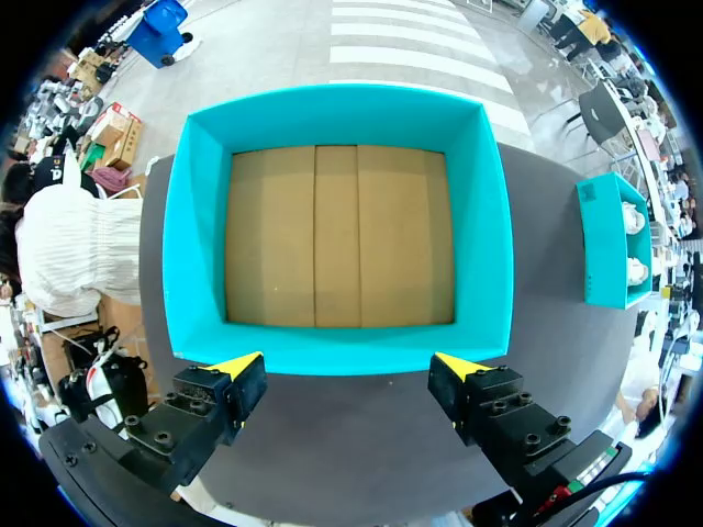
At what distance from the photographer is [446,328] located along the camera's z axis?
0.308 m

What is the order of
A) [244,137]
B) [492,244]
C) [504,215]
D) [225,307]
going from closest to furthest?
[504,215] < [492,244] < [244,137] < [225,307]

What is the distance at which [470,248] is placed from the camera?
0.926 feet

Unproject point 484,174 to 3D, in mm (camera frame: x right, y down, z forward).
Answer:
(160, -113, 225)

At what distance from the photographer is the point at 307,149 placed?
32.8 cm

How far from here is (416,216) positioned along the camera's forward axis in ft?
1.093

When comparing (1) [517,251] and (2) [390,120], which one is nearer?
(2) [390,120]

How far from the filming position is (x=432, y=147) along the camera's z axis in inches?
12.67

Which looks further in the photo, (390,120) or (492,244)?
(390,120)

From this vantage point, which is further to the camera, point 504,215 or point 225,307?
point 225,307

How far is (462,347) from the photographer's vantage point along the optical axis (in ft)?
0.757

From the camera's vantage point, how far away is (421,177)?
332 millimetres

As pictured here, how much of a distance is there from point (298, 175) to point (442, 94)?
9.24 inches

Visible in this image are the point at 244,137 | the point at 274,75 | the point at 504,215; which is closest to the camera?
the point at 504,215

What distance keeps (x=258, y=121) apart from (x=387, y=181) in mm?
208

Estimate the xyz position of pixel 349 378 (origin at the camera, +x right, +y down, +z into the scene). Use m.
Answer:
(0.001, 0.172, 0.338)

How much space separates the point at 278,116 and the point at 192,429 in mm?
321

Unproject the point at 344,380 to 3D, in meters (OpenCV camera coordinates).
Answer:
(-0.008, 0.176, 0.338)

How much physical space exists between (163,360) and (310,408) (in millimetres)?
319

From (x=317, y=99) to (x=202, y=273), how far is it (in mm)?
267

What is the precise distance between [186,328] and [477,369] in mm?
289

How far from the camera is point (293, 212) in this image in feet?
1.085

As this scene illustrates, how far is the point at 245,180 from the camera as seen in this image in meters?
0.329
